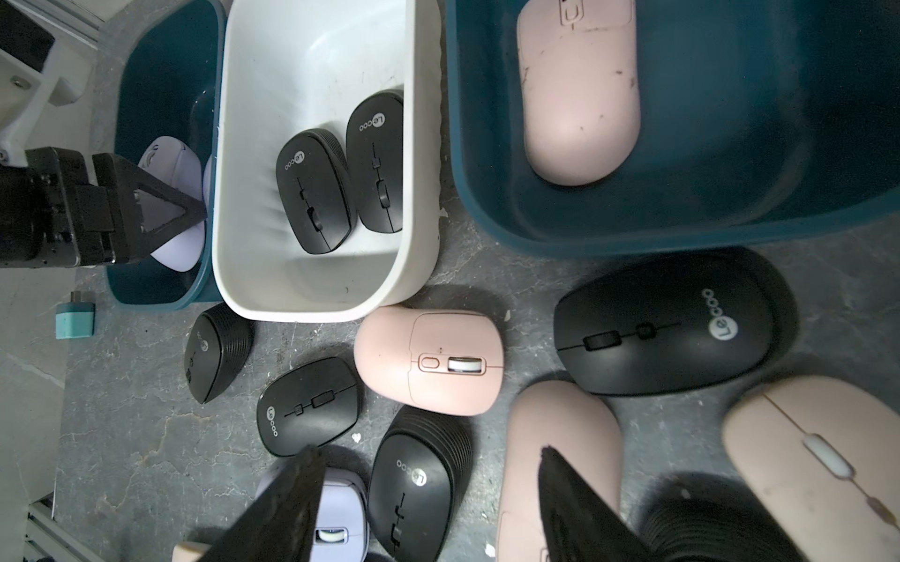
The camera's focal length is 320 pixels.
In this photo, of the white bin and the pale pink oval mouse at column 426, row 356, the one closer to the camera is the pale pink oval mouse.
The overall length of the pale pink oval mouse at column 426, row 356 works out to 3.8 inches.
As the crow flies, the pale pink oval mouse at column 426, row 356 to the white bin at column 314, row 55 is 10.4 inches.
